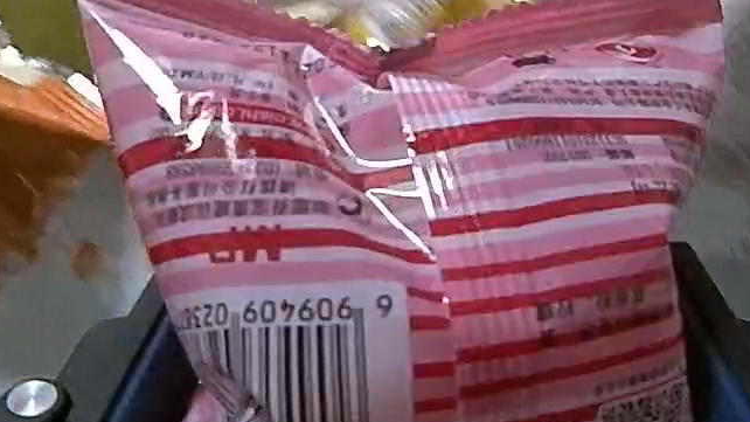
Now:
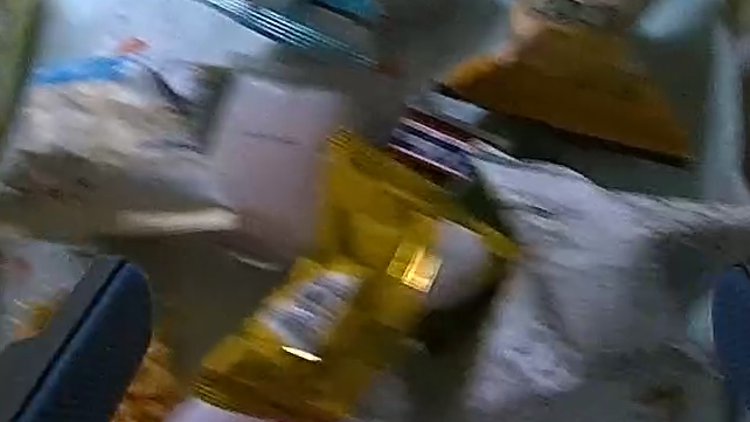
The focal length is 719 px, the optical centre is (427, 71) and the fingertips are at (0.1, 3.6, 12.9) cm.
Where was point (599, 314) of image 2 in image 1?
[702, 97]
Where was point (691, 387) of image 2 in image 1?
out of view
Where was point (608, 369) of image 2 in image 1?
[717, 168]
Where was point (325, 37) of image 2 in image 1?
out of view
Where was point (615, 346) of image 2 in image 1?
[721, 137]
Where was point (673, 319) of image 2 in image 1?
out of view
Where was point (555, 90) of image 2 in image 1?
out of view
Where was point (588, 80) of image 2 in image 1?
out of view
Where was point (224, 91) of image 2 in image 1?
out of view
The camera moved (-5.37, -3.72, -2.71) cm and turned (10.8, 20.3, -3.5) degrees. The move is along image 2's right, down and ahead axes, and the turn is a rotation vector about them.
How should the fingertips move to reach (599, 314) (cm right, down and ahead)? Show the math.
In image 1: (702, 97)
Lens distortion: noticeable, but triangulation still works here
With the camera's turn undone = (702, 97) rotated by (-10.8, -20.3, 3.5) degrees = (432, 239)
Shift in x = 432 - 599 = -167 px
Pixels from centre = 432 - 427 = 5 px
Depth = (focal length × move right - pixels from centre × move ahead) / shift = (719 × (-5.37) - 5 × (-2.71)) / (-167) = (-3861.03 - (-13.55)) / (-167) = -3847.48 / (-167) = 23.0 cm
Right of the camera ≈ 5.9 cm
Down from the camera ≈ 8.3 cm
Offset = (right, down, depth) - fingertips = (5.9, 8.3, 23.0) - (0.1, 3.6, 12.9) = (5.8, 4.7, 10.1) cm
Is that point where the fingertips would close? no
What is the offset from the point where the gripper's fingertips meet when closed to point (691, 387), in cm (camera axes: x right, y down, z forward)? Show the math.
In image 1: out of view, so can't triangulate
Estimated depth ≈ 23.0 cm
Right of the camera ≈ 9.6 cm
Down from the camera ≈ 11.4 cm
Offset = (right, down, depth) - fingertips = (9.6, 11.4, 23.0) - (0.1, 3.6, 12.9) = (9.5, 7.8, 10.1) cm
Is that point where the fingertips would close? no
